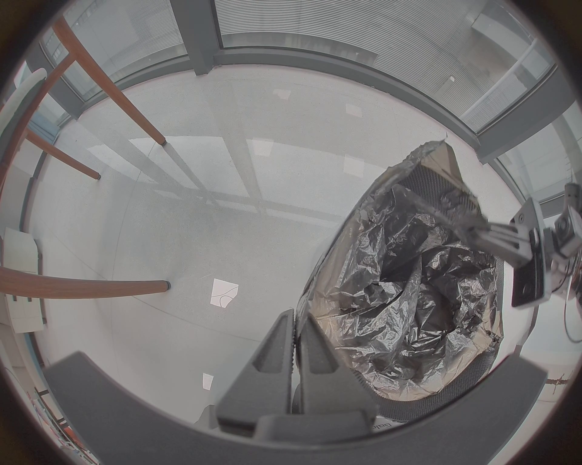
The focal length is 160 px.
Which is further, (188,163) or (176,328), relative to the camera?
(188,163)

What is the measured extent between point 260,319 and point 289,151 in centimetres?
40.5

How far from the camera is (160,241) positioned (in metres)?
0.318

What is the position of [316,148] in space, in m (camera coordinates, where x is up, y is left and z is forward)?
(0.227, -0.071, 0.387)

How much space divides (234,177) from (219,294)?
0.894ft

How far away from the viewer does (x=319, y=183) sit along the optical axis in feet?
1.215

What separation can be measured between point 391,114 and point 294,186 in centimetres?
51.1

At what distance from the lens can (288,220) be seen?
350 millimetres

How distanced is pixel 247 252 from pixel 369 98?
2.293 feet

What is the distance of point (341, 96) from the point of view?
0.435m

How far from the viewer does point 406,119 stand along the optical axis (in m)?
0.447

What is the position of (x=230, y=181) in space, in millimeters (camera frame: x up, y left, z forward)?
(125, 144, 355)

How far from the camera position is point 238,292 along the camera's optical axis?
31.4 centimetres

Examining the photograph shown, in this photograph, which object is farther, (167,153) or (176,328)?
(167,153)

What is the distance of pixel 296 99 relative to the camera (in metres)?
0.415

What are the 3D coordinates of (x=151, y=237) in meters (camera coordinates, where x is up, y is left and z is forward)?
(-0.013, 0.352, 0.317)

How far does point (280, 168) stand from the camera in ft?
1.212

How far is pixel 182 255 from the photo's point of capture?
1.044 ft

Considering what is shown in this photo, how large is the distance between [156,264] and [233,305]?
219 millimetres

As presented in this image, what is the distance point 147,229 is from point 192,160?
0.217 m
